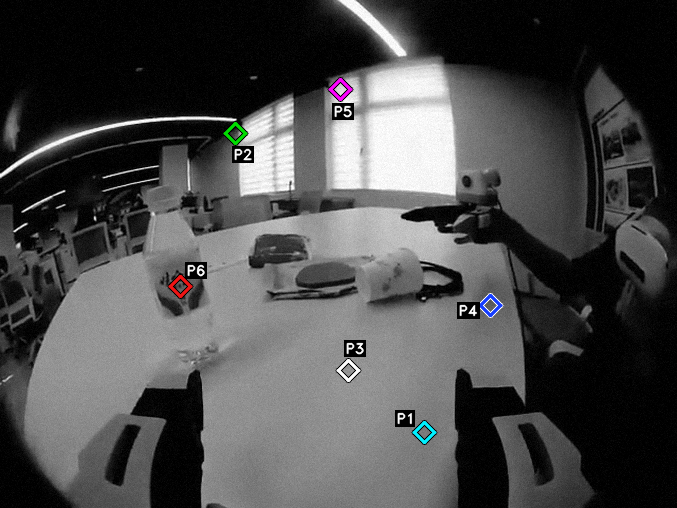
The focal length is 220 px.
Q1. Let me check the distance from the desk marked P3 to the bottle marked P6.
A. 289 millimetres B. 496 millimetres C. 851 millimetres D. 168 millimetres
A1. D

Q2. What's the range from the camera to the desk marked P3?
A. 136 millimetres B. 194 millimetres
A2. B

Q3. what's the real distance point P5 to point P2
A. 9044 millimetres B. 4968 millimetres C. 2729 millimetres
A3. C

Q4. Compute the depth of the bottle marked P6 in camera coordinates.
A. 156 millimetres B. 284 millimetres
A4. A

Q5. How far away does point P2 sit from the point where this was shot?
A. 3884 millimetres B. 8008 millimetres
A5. A

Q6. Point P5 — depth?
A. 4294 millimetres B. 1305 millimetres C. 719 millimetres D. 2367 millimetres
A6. D

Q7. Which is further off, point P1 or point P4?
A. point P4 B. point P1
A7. A

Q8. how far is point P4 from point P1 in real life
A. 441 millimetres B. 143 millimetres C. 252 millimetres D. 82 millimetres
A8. C

